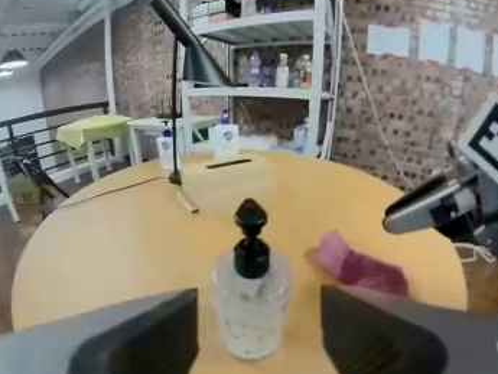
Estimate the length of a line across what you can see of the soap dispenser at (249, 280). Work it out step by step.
True size ≈ 6.3 cm
Opposite edges: (212, 280), (290, 280)
Size in pixels = 290 − 212 = 78 px
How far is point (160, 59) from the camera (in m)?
2.181
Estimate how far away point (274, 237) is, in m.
0.397
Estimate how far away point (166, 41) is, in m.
2.056
